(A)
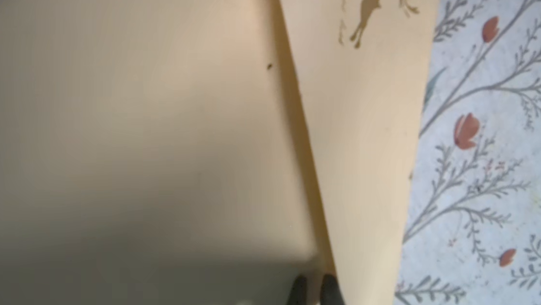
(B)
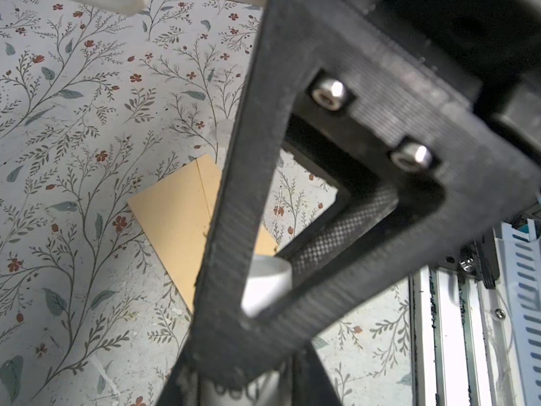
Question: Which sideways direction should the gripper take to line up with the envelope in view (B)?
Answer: left

